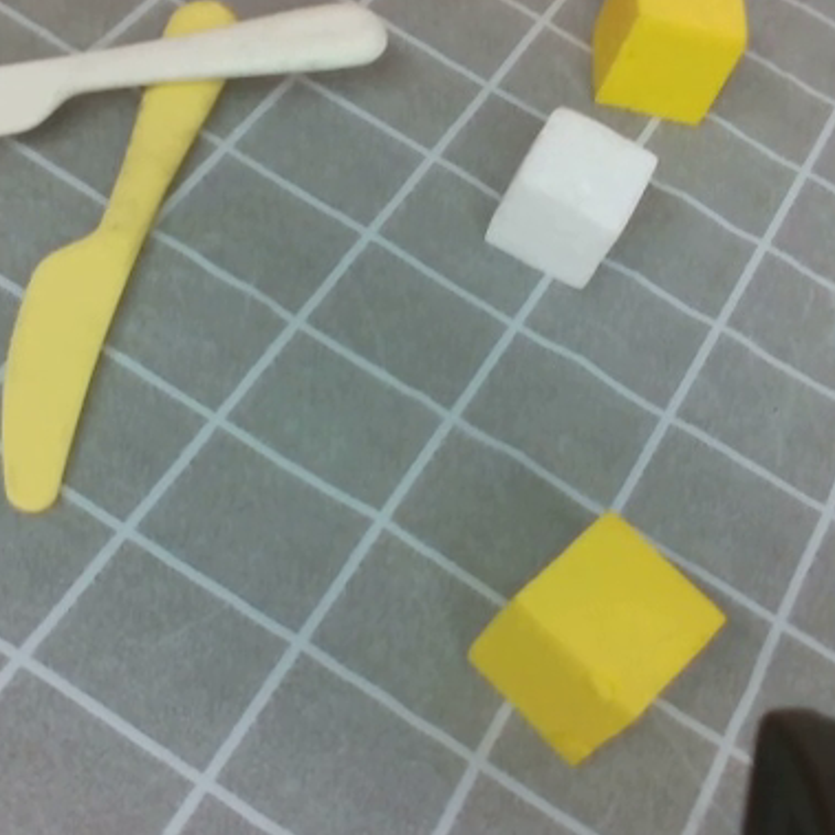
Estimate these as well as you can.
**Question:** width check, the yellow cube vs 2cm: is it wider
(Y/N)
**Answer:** Y

